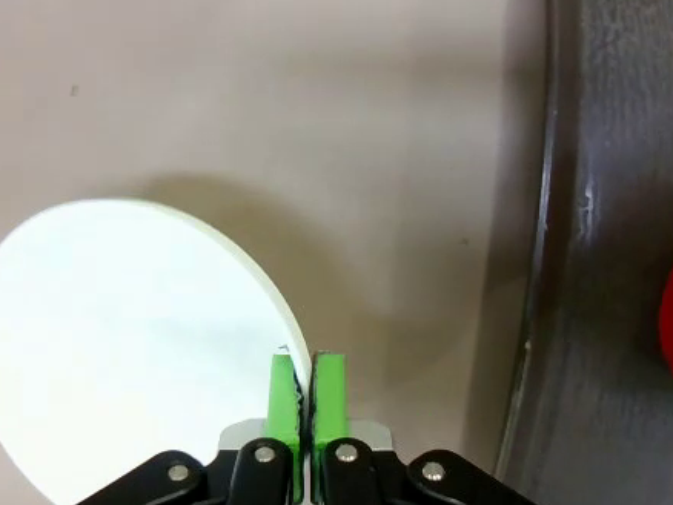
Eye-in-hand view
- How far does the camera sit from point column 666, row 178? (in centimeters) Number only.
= 16.7
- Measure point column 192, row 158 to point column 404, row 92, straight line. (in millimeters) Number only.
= 75
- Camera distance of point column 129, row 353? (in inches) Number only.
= 6.3
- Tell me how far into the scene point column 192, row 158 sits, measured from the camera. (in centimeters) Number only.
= 18.4
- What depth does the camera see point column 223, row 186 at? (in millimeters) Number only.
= 185
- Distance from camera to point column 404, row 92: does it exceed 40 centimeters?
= No
